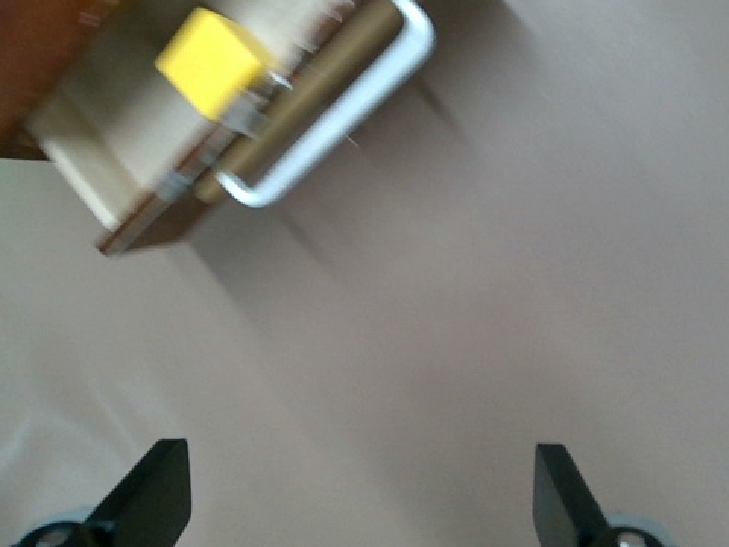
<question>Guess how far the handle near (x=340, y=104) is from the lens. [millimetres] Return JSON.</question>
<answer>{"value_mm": 372}</answer>
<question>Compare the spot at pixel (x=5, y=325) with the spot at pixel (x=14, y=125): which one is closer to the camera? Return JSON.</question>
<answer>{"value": "spot at pixel (x=14, y=125)"}</answer>
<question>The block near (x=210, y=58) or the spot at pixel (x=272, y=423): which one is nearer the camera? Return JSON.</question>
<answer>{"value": "block near (x=210, y=58)"}</answer>
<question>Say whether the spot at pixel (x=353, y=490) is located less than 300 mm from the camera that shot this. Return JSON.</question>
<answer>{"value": false}</answer>
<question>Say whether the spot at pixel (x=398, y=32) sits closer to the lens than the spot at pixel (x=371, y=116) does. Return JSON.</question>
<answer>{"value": true}</answer>
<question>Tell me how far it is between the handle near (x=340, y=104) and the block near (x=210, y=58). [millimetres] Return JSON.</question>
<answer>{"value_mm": 85}</answer>
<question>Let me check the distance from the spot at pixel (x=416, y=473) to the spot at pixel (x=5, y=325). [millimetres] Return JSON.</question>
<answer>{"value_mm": 473}</answer>
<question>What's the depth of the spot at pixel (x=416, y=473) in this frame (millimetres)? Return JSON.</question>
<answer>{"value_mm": 540}</answer>
